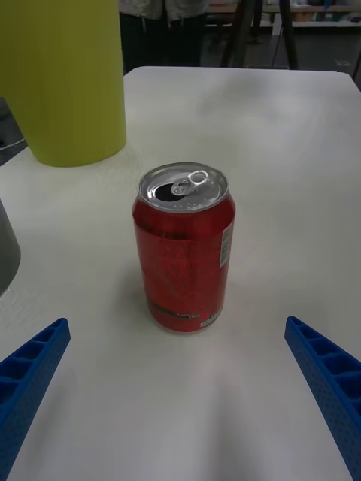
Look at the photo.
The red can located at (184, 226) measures 62 millimetres across.
